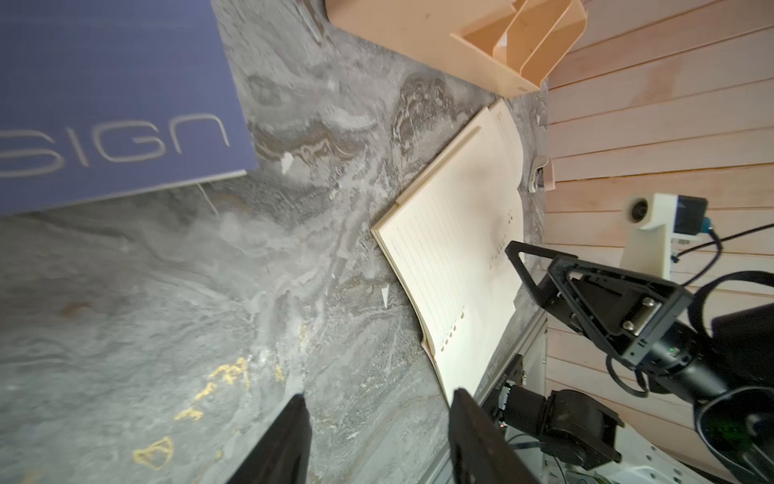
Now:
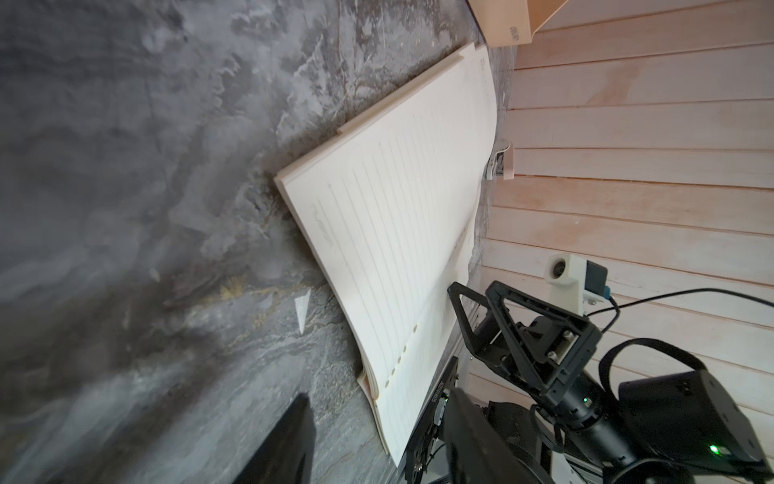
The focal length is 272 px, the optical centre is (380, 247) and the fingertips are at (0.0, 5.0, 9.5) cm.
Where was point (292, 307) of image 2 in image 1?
[380, 293]
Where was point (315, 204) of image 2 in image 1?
[392, 239]
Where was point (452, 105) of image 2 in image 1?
[474, 161]
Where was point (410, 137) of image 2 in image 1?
[440, 191]
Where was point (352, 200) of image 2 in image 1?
[406, 235]
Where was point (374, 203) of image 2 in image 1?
[419, 234]
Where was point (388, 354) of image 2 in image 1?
[440, 329]
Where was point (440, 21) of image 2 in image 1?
[455, 110]
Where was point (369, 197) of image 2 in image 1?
[419, 232]
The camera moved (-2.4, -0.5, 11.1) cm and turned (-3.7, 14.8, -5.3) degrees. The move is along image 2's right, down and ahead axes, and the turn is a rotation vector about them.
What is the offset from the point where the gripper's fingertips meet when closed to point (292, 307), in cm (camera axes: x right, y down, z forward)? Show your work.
Same point in image 1: (380, 293)
Lens distortion: small
With the camera's turn undone = (380, 293) rotated by (3.7, -14.8, 5.3) degrees = (305, 273)
Shift in y = 273 - 307 = -34 px
Pixels from centre = 273 - 247 = 26 px
Depth = (focal length · move down - pixels from centre · move ahead) / shift = (272 · (-0.5) - 26 · 11.1) / (-34) = (-136 - 288.6) / (-34) = -424.6 / (-34) = 12.5 cm
Right of the camera ≈ -4.0 cm
Down from the camera ≈ 2.6 cm
Offset = (right, down, depth) - fingertips = (-4.0, 2.6, 12.5) - (0.0, 5.0, 9.5) = (-4.0, -2.4, 3.0) cm
Would the fingertips close on that exact spot? no
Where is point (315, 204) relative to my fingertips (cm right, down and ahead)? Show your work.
Same point in image 1: (392, 239)
Lens distortion: small, but non-square pixels can throw off triangulation
Estimated depth ≈ 11.3 cm
Right of the camera = (x - centre x) · depth / focal length = (315 - 380) · 11.3 / 272 = -2.7 cm
Down from the camera = (y - centre y) · depth / focal length = (204 - 247) · 11.3 / 272 = -1.8 cm
Offset = (right, down, depth) - fingertips = (-2.7, -1.8, 11.3) - (0.0, 5.0, 9.5) = (-2.7, -6.8, 1.8) cm
Would the fingertips close on that exact spot? no
